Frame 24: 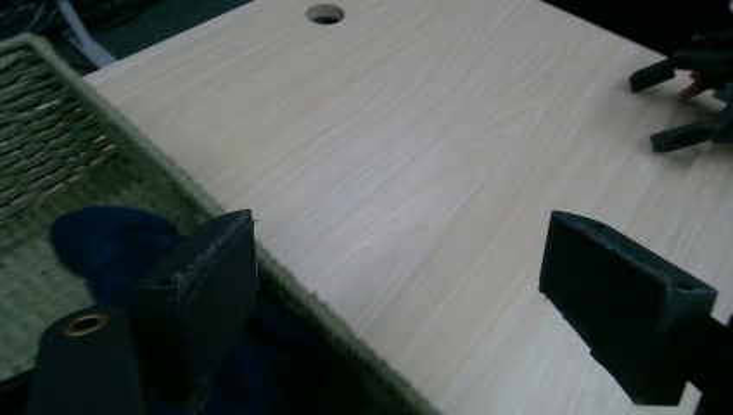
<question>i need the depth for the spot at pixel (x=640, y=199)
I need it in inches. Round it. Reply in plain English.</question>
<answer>Close to 14 inches.</answer>
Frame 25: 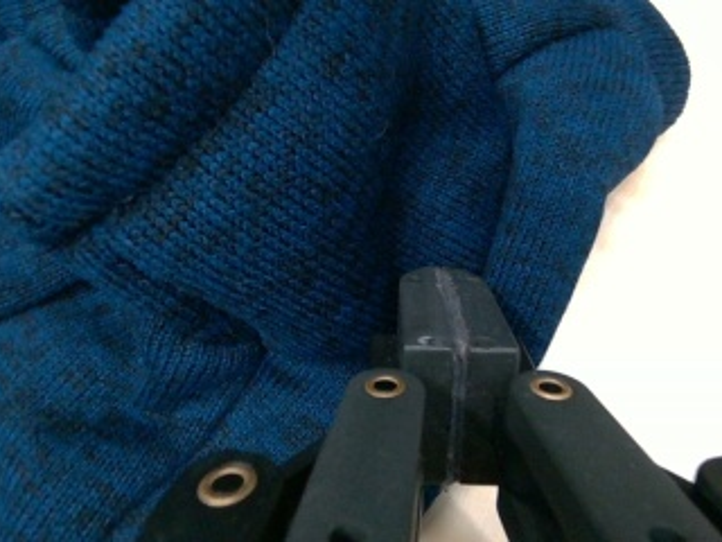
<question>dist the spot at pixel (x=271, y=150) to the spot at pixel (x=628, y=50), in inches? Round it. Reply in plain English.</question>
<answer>Straight line: 4 inches.</answer>
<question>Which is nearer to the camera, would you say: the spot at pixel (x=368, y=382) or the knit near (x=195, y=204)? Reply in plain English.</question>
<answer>The spot at pixel (x=368, y=382).</answer>
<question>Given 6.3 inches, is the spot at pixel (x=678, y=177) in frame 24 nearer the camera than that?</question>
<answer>No.</answer>
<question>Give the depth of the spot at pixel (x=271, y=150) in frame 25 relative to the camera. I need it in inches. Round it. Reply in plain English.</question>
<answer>It's roughly 4 inches from the lens.</answer>
